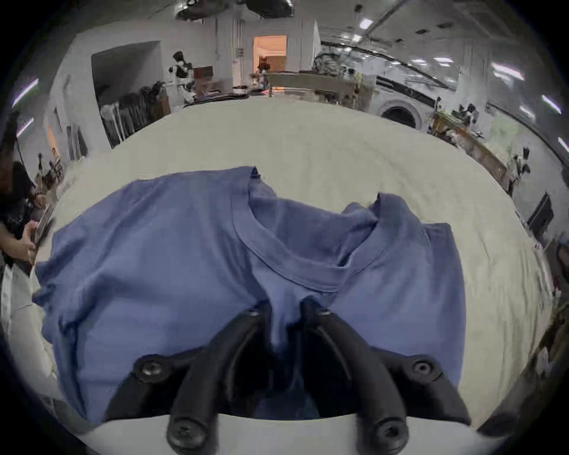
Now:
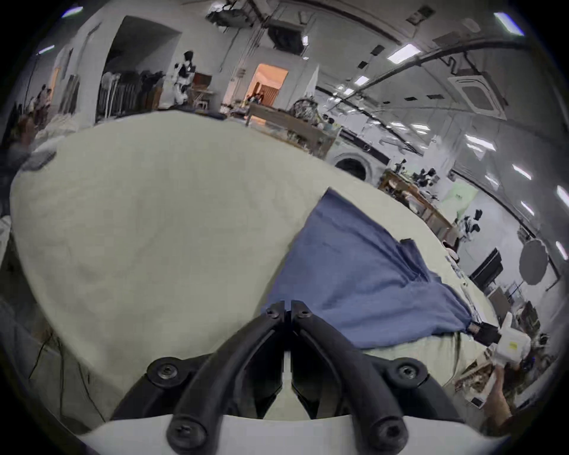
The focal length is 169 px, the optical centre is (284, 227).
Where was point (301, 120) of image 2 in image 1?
[328, 76]
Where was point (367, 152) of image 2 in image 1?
[411, 97]
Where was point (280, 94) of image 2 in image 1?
[288, 59]
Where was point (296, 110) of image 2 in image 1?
[319, 68]
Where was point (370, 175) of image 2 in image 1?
[420, 121]
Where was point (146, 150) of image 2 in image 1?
[167, 163]
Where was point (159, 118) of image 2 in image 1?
[176, 118]
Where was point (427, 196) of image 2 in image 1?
[473, 135]
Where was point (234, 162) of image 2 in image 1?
[296, 141]
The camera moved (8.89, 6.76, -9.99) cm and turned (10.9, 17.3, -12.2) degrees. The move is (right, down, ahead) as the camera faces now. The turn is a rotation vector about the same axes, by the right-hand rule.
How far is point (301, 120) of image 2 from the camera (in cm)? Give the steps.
Same point in image 1: (328, 76)
Lens distortion: too large to triangulate
Depth by eye ≈ 135.7 cm
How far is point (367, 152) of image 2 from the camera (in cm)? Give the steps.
Same point in image 1: (411, 97)
Lens distortion: too large to triangulate
Depth by eye ≈ 134.7 cm
